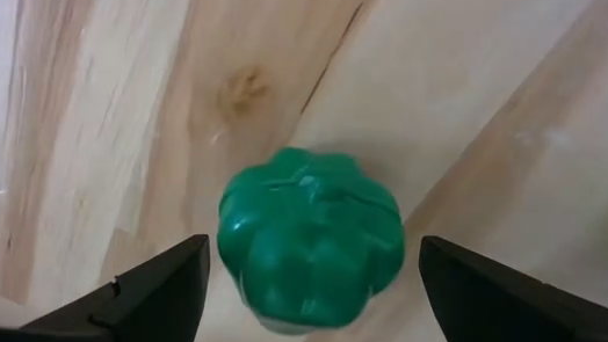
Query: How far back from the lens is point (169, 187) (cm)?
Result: roughly 14.2 cm
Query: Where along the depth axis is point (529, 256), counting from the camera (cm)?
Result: roughly 15.0 cm
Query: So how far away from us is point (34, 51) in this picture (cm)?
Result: roughly 11.8 cm
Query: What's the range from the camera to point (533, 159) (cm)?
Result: roughly 13.0 cm
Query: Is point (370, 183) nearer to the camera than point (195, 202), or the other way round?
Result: point (370, 183)
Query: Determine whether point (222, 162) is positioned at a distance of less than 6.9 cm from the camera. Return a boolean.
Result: false
